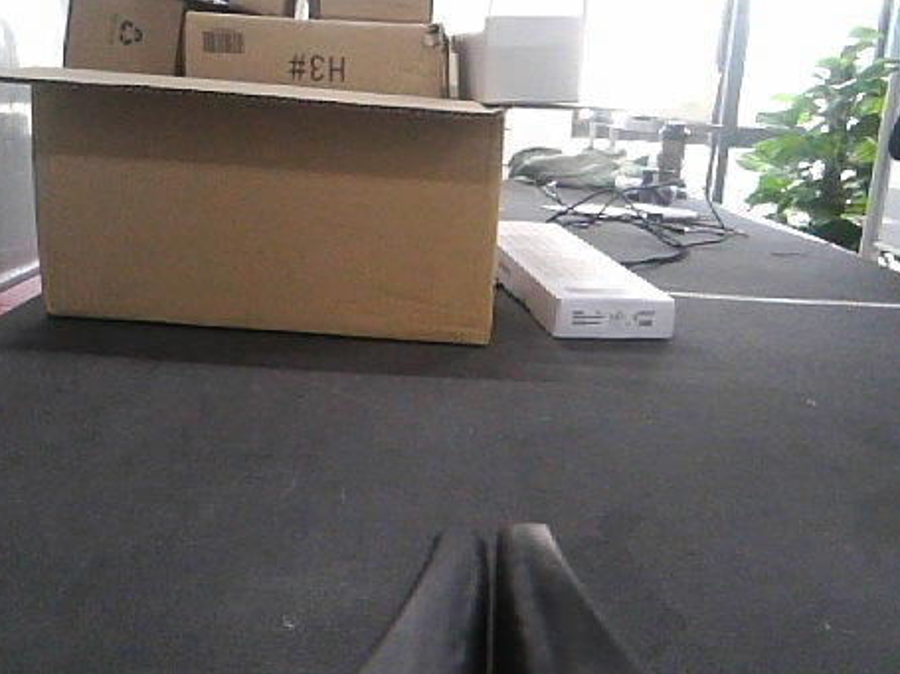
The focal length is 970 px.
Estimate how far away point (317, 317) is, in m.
0.988
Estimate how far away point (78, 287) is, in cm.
97.4
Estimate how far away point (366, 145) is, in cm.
92.8
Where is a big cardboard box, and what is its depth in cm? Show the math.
Position in the image: (226, 204)
Edges: (36, 190), (496, 222)
Size in the image = sqrt((496 - 36)^2 + (222 - 190)^2) = 461 px
Real size ≈ 43.9 cm
Distance = focal length * real size / size in the image = 970 * 43.9 / 461 = 92.4 cm
